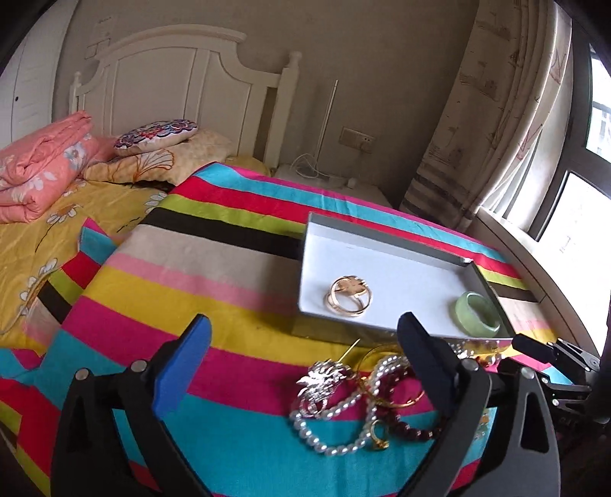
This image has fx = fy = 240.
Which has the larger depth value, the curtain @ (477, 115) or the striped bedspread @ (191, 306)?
the curtain
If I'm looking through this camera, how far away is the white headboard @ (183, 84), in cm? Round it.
approx. 82 centimeters
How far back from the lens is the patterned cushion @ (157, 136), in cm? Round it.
approx. 66 centimeters
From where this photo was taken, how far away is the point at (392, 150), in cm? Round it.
approx. 105 centimeters
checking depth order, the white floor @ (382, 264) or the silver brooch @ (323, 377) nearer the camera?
the silver brooch
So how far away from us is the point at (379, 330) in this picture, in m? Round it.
approx. 0.18 meters
